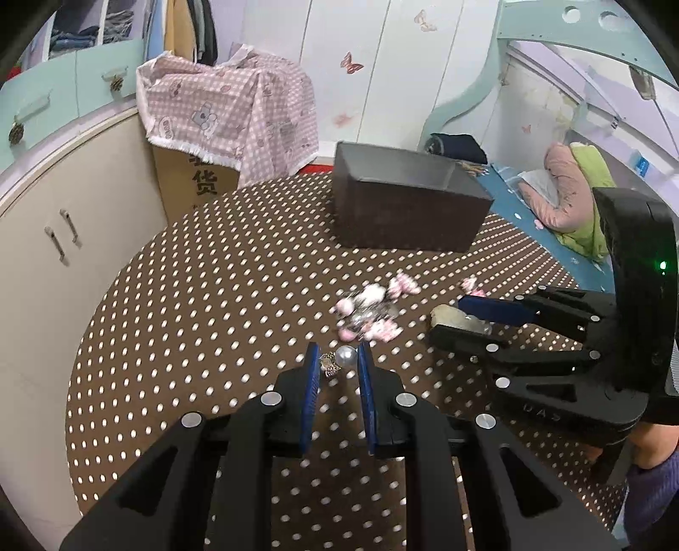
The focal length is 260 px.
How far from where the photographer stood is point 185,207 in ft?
2.88

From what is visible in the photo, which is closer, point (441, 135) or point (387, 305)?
point (387, 305)

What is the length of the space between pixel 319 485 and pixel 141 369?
129 millimetres

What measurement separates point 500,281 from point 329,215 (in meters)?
0.19

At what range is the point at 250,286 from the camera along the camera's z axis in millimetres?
188

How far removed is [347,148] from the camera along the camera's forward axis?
9.16 inches

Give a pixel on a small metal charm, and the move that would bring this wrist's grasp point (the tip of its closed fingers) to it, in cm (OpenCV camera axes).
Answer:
(329, 365), offset (-0.7, 1.4, 2.4)

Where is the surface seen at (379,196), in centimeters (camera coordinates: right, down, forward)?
(3.0, -6.8, 19.4)

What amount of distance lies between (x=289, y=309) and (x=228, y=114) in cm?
71.3

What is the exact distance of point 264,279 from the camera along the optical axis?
0.638ft

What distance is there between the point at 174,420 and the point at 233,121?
77.4 cm

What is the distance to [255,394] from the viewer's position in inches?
5.30

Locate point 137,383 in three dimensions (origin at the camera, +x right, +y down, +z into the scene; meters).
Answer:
(-0.129, 0.063, 0.120)

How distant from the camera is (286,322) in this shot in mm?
171

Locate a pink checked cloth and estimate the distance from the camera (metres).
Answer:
[229,110], 0.584 metres

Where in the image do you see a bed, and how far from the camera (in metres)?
(522, 206), 1.155 metres

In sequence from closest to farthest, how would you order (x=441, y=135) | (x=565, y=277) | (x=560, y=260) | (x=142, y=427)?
(x=142, y=427) → (x=565, y=277) → (x=560, y=260) → (x=441, y=135)

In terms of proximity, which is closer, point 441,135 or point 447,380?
point 447,380

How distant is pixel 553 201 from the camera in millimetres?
1018

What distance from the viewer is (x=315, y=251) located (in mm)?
224
